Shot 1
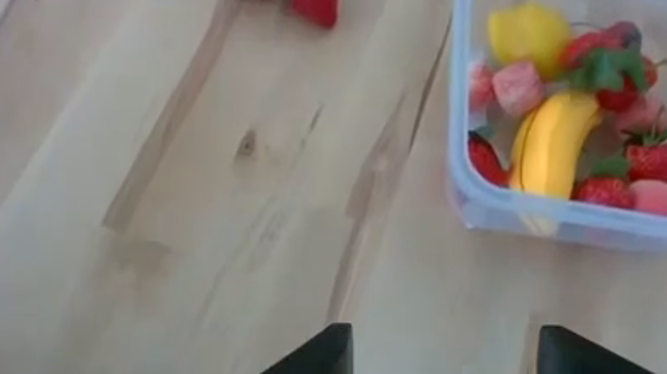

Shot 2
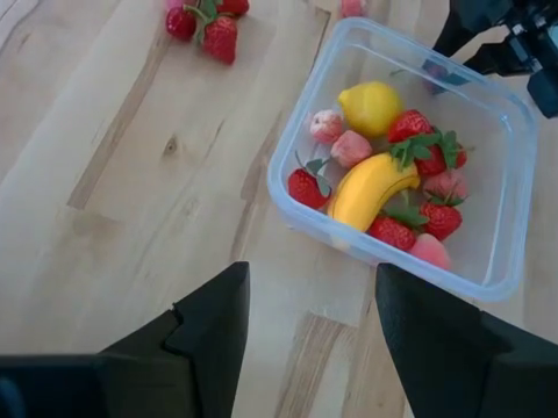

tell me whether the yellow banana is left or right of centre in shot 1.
right
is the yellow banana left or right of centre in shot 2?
right
